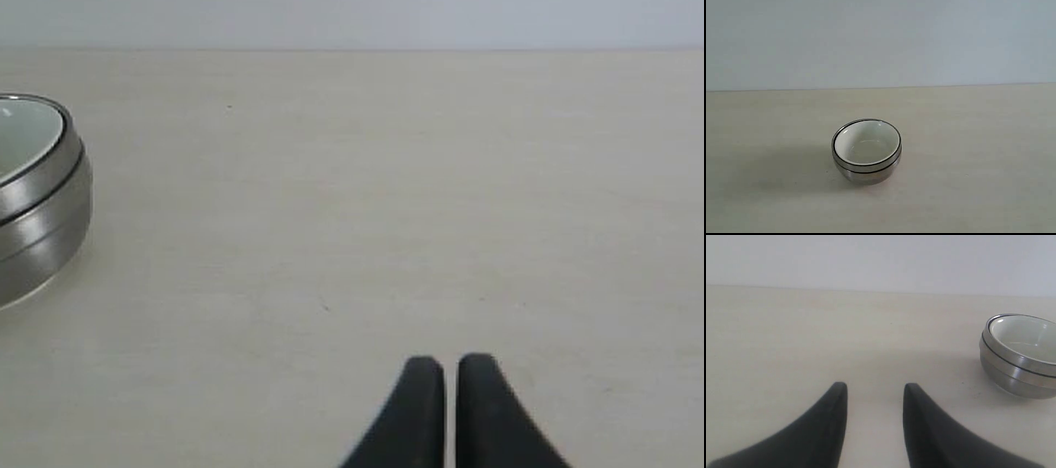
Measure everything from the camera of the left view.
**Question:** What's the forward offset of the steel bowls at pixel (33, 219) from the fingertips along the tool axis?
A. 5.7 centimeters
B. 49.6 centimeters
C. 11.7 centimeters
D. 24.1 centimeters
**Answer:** D

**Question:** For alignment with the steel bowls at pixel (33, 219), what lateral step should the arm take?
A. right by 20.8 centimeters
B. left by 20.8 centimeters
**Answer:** B

